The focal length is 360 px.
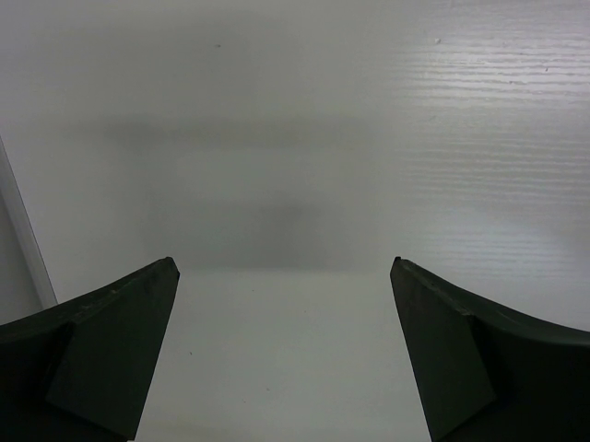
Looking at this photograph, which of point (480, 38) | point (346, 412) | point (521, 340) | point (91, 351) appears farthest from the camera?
point (346, 412)

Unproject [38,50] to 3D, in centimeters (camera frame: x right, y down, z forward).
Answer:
(-15.6, -10.3, 21.5)

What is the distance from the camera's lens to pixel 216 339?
28.2 centimetres

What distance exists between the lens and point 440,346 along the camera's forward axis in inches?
3.88

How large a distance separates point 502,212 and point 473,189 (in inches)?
0.93

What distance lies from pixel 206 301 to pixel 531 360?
9.38 inches

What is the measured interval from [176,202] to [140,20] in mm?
108

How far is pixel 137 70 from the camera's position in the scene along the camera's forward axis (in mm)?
211

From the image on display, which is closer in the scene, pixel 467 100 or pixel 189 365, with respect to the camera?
pixel 467 100

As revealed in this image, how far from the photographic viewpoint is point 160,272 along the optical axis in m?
0.13

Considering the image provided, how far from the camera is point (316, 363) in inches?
10.92

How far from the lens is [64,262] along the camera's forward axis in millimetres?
274

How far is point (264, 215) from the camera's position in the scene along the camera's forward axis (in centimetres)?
23.6

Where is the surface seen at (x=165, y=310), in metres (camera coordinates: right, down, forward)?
(-0.050, 0.034, 0.136)

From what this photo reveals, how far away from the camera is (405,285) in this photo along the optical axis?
0.425 ft

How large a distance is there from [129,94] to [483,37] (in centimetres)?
20.0

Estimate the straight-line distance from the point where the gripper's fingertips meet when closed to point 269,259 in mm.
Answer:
100

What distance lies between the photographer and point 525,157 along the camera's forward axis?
0.20 metres

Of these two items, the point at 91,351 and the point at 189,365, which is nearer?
the point at 91,351

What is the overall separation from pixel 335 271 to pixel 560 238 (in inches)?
5.42

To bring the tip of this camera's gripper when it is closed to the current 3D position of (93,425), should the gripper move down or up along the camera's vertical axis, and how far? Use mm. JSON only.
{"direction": "down", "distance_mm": 32}

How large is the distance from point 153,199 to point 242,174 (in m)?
0.07

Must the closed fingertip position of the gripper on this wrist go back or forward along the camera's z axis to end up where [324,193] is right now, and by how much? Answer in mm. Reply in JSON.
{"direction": "forward", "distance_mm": 75}

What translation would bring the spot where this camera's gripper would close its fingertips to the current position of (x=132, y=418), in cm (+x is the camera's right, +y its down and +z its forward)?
(-4.4, 4.2, -4.0)

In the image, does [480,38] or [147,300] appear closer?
[147,300]

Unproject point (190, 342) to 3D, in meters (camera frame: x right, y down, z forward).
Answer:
(-0.086, 0.096, 0.287)

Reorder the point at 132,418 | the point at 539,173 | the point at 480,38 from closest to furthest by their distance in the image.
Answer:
the point at 132,418 → the point at 480,38 → the point at 539,173
